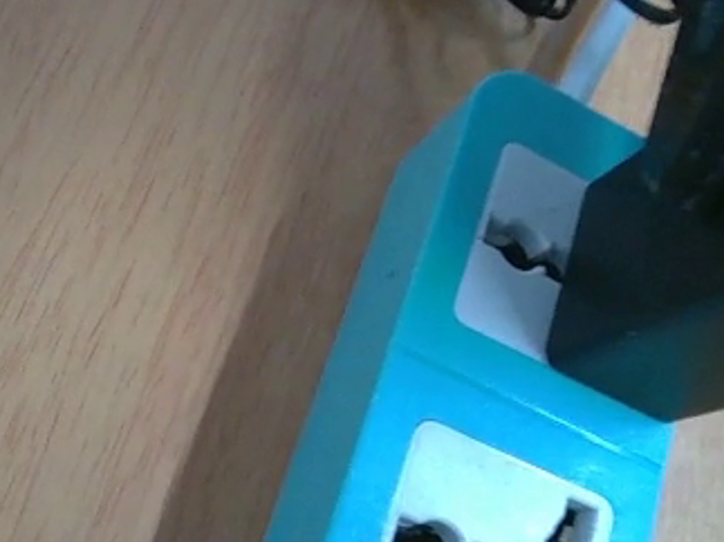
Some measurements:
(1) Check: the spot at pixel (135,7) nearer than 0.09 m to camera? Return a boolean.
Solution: false
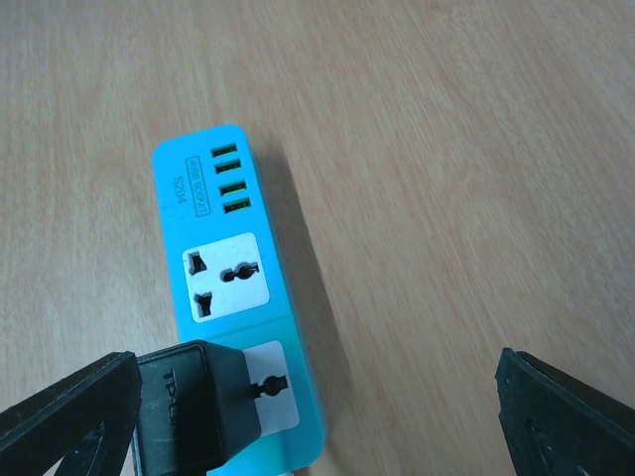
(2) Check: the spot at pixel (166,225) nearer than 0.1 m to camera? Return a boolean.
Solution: false
